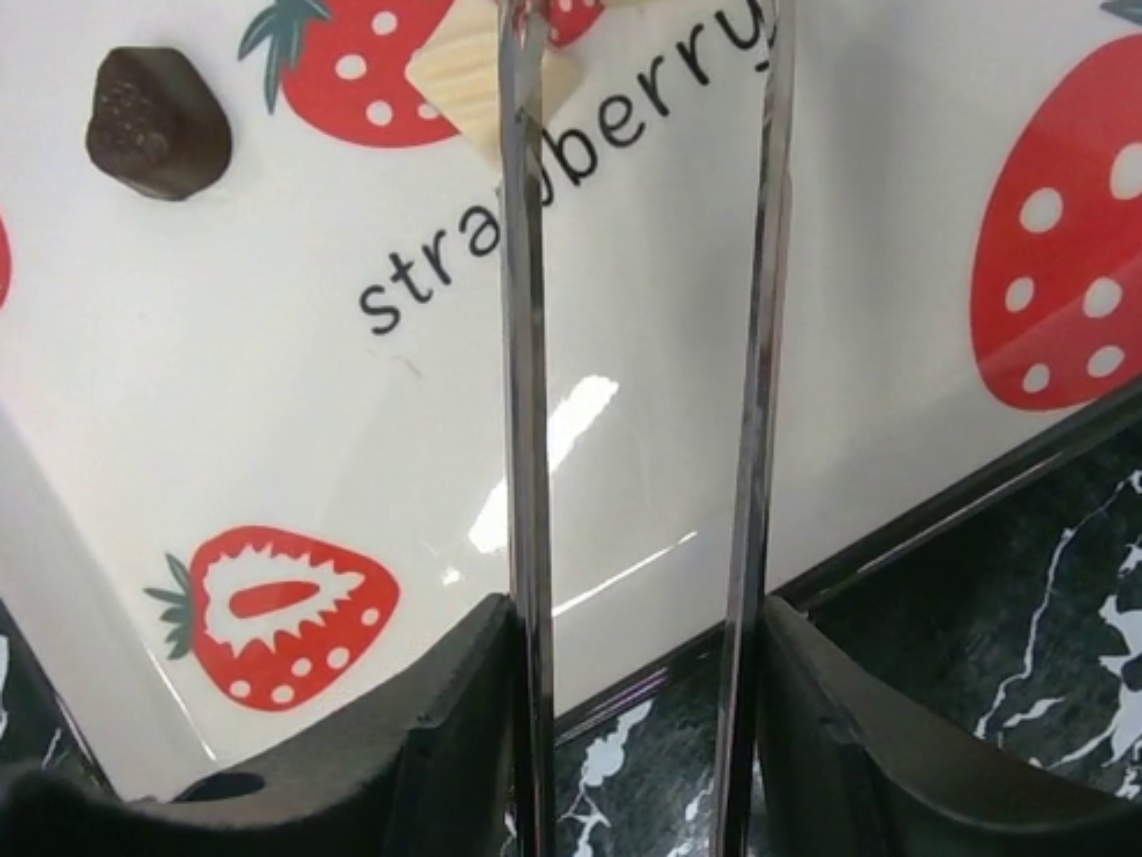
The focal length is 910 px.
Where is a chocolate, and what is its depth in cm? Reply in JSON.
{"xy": [158, 135], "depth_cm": 20.1}
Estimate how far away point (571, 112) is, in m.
0.189
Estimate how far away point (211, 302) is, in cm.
21.5
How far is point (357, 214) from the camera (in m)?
0.204
